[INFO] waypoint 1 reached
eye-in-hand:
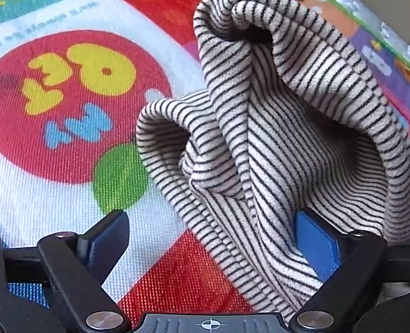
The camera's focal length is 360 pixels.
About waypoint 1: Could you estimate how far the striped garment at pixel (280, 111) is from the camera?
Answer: 14.2 centimeters
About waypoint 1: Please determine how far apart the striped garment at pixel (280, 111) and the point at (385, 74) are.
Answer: 31.6 centimeters
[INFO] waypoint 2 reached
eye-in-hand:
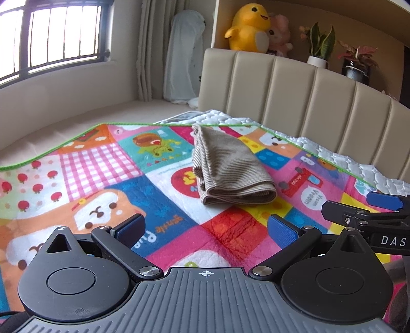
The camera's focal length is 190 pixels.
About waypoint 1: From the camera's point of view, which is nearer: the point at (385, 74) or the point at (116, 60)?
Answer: the point at (116, 60)
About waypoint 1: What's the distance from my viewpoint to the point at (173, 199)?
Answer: 17.9 centimeters
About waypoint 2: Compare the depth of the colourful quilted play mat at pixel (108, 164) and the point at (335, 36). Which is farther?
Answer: the point at (335, 36)
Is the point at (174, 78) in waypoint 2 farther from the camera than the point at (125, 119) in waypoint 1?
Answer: yes
